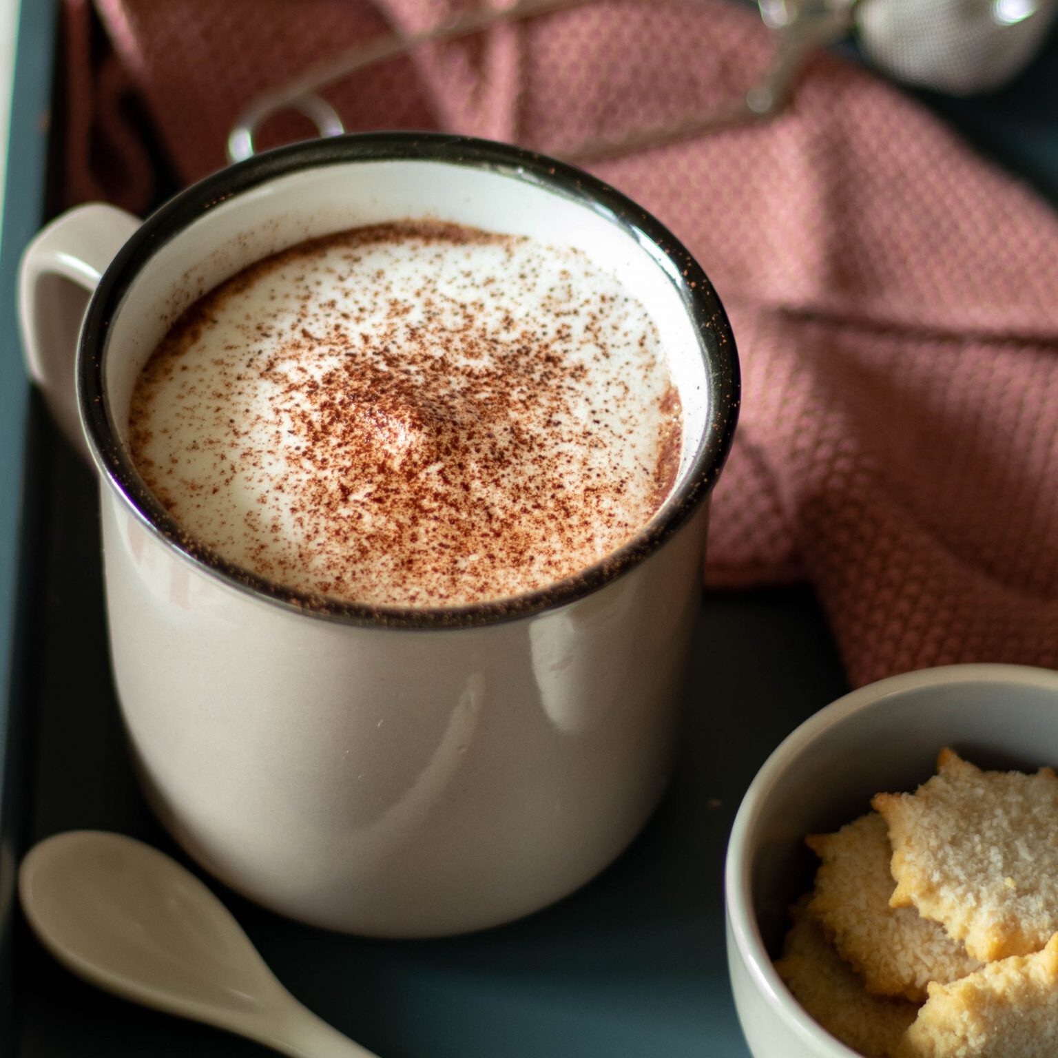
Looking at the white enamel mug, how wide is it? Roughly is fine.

I'd say 0.08 m.

